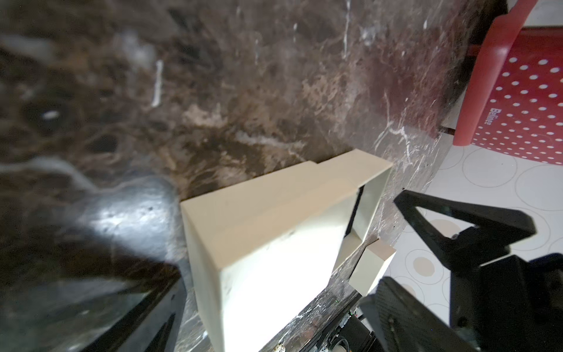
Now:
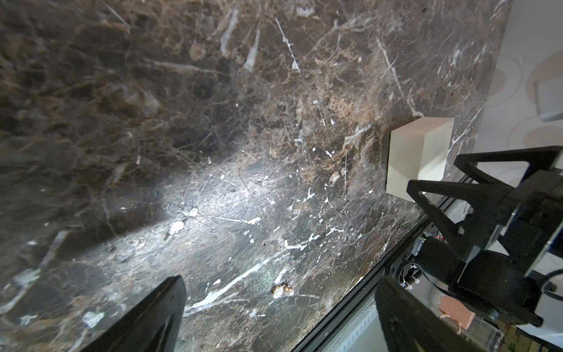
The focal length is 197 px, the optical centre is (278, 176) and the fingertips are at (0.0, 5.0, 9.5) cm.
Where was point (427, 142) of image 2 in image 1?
[384, 265]
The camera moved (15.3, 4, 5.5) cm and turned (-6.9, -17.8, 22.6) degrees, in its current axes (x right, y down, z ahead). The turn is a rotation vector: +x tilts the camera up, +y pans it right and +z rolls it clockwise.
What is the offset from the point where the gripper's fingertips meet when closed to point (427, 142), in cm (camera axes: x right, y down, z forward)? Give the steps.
In image 1: (384, 265)
Lens distortion: small
Without the rotation = (384, 265) rotated by (6.9, 17.8, -22.6) degrees = (506, 187)
Parallax in x = 506 - 427 = 79 px
Pixels from centre = 506 - 278 = 228 px
Depth = (focal length * move right - pixels from centre * move ahead) / parallax = (197 * 15.3 - 228 * 5.5) / 79 = (3014.1 - 1254) / 79 = 1760.1 / 79 = 22.3 cm
Right of the camera ≈ 16.9 cm
Down from the camera ≈ -3.5 cm
Offset = (right, down, depth) - fingertips = (16.9, -3.5, 22.3) - (0.0, 5.0, 9.5) = (16.9, -8.5, 12.8) cm
Would the fingertips close on that exact spot? no
